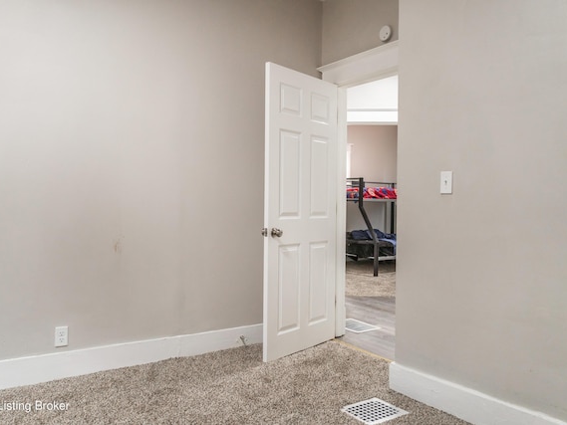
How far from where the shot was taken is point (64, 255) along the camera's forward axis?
2.43 meters

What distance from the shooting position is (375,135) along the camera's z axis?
363 inches

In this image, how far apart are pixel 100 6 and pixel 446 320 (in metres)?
2.68

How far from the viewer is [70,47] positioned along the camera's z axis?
2.43 meters

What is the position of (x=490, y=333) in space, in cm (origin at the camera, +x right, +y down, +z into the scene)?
(96, 56, 196)

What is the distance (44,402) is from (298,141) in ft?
7.06

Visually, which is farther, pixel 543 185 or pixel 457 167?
pixel 457 167

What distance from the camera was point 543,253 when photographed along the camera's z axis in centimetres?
178

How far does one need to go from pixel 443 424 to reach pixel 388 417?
0.83ft

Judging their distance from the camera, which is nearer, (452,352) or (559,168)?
(559,168)

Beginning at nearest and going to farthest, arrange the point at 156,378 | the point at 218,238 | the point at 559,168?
the point at 559,168, the point at 156,378, the point at 218,238

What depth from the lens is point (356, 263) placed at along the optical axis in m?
7.54

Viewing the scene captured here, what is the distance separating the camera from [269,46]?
10.5 feet

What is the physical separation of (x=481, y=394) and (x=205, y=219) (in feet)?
6.36

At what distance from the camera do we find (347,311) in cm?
426

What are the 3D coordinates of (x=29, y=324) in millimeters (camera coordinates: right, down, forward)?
(-1439, 638, 2338)

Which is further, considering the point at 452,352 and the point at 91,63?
the point at 91,63

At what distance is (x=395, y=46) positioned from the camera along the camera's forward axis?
2848 millimetres

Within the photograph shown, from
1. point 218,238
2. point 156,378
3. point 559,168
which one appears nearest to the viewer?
point 559,168

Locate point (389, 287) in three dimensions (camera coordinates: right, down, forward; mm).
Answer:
(1379, 976, 5475)

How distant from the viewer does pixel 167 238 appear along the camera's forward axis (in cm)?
278

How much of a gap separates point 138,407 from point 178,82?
2001 mm

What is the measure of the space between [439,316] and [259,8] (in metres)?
2.50
